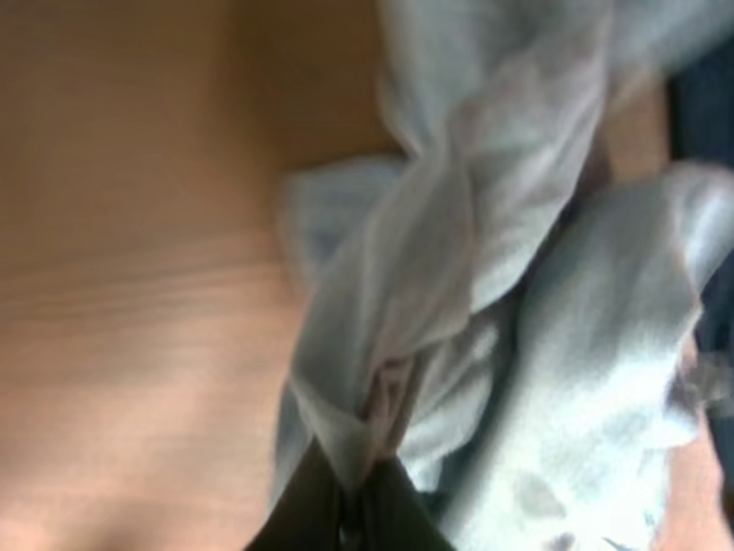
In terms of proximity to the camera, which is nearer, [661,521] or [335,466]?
[335,466]

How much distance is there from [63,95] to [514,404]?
0.961ft

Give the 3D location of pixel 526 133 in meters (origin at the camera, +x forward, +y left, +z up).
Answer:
(0.186, -0.059, 0.053)

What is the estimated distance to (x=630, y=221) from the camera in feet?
0.61

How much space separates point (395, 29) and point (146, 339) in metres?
0.25

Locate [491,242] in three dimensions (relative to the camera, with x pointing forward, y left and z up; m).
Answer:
(0.192, -0.047, 0.013)

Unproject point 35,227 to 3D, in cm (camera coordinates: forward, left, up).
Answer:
(33.1, 22.8, 3.3)

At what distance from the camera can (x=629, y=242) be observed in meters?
0.19

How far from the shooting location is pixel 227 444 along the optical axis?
1.140ft

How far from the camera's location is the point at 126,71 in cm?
25.7

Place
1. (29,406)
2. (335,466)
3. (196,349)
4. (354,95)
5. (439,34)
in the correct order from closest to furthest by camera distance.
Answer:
1. (335,466)
2. (439,34)
3. (354,95)
4. (196,349)
5. (29,406)

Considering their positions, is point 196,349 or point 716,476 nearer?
point 716,476

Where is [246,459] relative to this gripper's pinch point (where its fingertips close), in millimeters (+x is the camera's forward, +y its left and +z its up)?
(251, 81, -95)

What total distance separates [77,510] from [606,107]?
1.797ft

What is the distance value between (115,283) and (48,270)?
0.06 meters

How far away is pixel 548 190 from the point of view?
192mm

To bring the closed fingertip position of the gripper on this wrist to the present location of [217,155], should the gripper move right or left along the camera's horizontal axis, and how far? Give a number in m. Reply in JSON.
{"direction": "left", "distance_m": 0.075}

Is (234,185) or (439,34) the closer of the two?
(439,34)

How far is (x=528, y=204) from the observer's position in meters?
0.19

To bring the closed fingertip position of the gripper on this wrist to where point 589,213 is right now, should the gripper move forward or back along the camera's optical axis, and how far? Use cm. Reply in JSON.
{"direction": "forward", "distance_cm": 9.9}

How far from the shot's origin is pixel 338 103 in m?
0.23

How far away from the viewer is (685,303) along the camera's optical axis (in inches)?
7.19

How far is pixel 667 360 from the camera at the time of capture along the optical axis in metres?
0.19

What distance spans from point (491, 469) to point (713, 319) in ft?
0.35

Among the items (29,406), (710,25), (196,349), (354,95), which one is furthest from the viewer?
(29,406)

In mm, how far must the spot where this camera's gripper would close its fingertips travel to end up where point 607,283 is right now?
136

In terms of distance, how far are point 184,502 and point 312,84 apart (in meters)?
0.34
